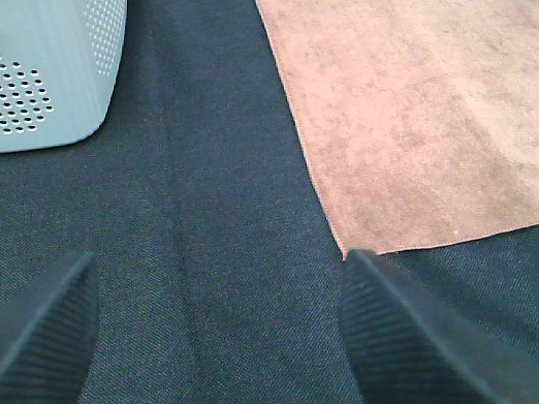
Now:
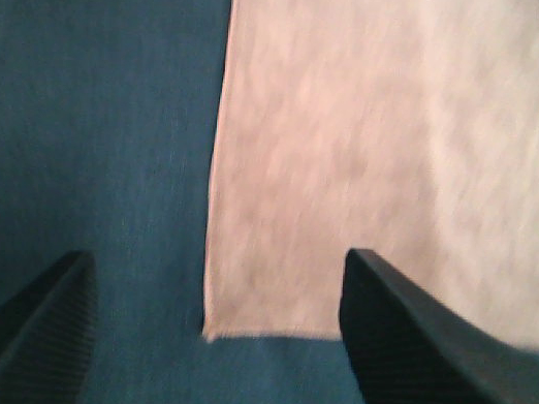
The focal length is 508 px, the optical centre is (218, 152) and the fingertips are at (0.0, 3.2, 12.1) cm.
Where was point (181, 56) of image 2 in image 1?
[265, 126]
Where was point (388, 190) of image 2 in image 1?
[449, 144]
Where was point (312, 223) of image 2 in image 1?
[398, 182]
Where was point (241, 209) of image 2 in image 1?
[339, 188]
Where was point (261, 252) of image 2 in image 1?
[366, 208]
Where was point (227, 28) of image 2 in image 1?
[286, 100]
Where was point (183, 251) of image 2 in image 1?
[312, 221]
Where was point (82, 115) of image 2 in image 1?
[222, 176]
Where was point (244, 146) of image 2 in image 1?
[325, 154]
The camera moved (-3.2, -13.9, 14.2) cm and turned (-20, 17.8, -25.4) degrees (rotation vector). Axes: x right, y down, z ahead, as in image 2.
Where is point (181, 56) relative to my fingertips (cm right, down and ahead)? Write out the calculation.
In image 1: (265, 126)
Lens distortion: small
With the camera's turn undone = (265, 126) rotated by (20, -17.8, 25.4) degrees = (156, -71)
Disparity in y = -71 - 56 = -127 px
Pixels from centre = -71 - 152 = -223 px
Depth = (focal length · move down - pixels from centre · move ahead) / disparity = (508 · (-13.9) - (-223) · 14.2) / (-127) = (-7061.2 - (-3166.6)) / (-127) = -3894.6 / (-127) = 30.7 cm
Right of the camera = (x - centre x) · depth / focal length = (181 - 218) · 30.7 / 508 = -2.2 cm
Down from the camera = (y - centre y) · depth / focal length = (56 - 152) · 30.7 / 508 = -5.8 cm
From the fingertips = (right, down, depth) - fingertips = (-2.2, -5.8, 30.7) - (0.0, 3.2, 12.1) = (-2.2, -9.0, 18.6) cm
Would the fingertips close on that exact spot? no
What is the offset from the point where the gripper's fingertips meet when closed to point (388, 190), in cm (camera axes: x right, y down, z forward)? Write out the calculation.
In image 1: (449, 144)
Lens distortion: small
With the camera's turn undone = (449, 144) rotated by (20, -17.8, 25.4) degrees = (306, 36)
Disparity in y = 36 - 190 = -154 px
Pixels from centre = 36 - 152 = -116 px
Depth = (focal length · move down - pixels from centre · move ahead) / disparity = (508 · (-13.9) - (-116) · 14.2) / (-154) = (-7061.2 - (-1647.2)) / (-154) = -5414 / (-154) = 35.2 cm
Right of the camera = (x - centre x) · depth / focal length = (388 - 218) · 35.2 / 508 = 11.8 cm
Down from the camera = (y - centre y) · depth / focal length = (190 - 152) · 35.2 / 508 = 2.6 cm
From the fingertips = (right, down, depth) - fingertips = (11.8, 2.6, 35.2) - (0.0, 3.2, 12.1) = (11.8, -0.6, 23.1) cm
Would the fingertips close on that exact spot? no
